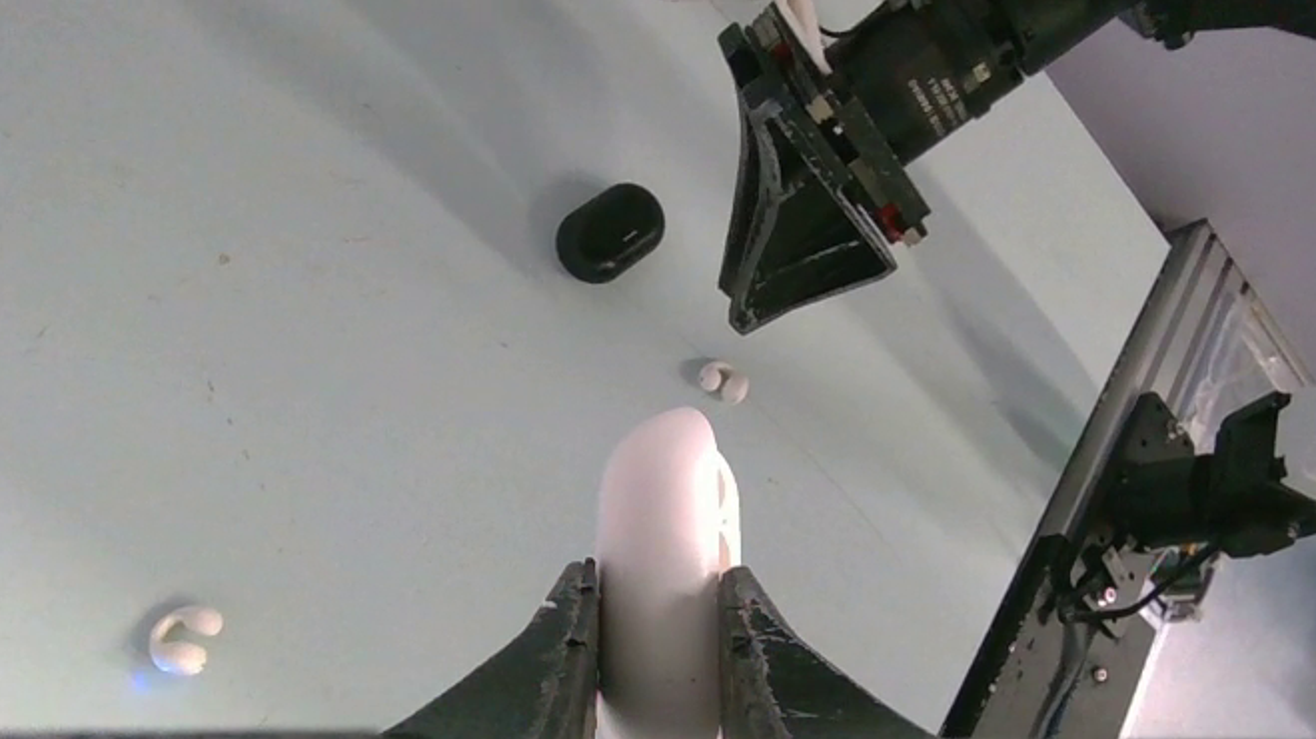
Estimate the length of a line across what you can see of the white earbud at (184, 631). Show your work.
Actual span ≈ 2.7 cm
Edge pixels: (165, 671), (198, 605)
Apparent span = √((198 − 165)² + (671 − 605)²) = 74 px
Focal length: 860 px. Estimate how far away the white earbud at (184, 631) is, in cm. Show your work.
Depth = focal length × actual span ÷ apparent span = 860 × 2.7 ÷ 74 = 31.4 cm
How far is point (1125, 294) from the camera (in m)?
0.70
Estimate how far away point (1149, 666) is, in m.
0.63
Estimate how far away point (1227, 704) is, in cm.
67.1
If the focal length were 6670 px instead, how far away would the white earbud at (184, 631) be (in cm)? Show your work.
Depth = focal length × actual span ÷ apparent span = 6670 × 2.7 ÷ 74 = 243.4 cm
